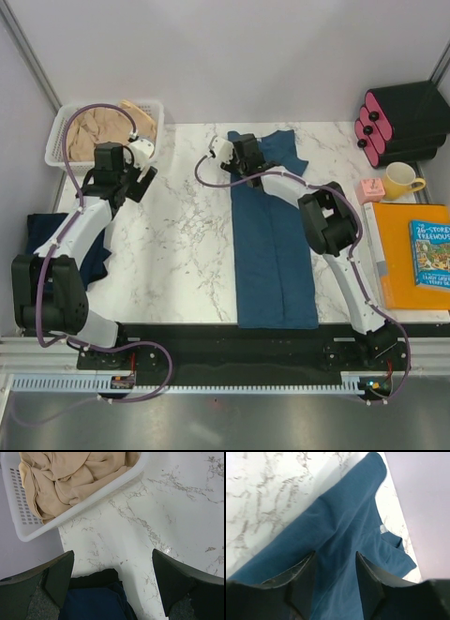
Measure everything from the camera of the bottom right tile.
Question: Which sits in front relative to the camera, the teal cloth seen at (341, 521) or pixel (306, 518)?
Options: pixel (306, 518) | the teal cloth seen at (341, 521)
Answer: pixel (306, 518)

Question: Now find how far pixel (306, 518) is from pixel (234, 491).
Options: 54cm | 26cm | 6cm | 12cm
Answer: 6cm

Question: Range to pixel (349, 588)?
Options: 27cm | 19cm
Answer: 19cm

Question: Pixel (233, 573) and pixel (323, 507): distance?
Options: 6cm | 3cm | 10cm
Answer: 10cm

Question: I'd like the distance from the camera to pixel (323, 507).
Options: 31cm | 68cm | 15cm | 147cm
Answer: 15cm

